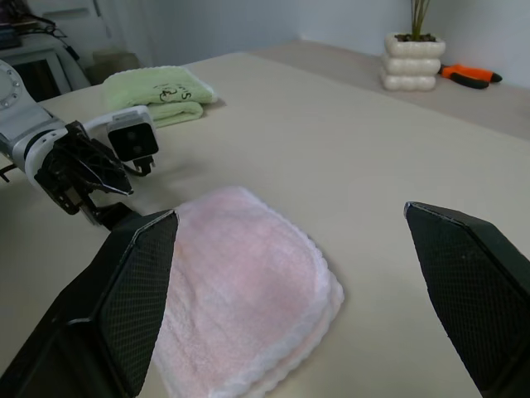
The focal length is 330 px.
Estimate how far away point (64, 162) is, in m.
0.261
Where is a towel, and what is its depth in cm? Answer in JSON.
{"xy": [174, 94], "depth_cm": 48.0}
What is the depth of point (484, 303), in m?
0.066
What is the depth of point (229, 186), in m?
0.354
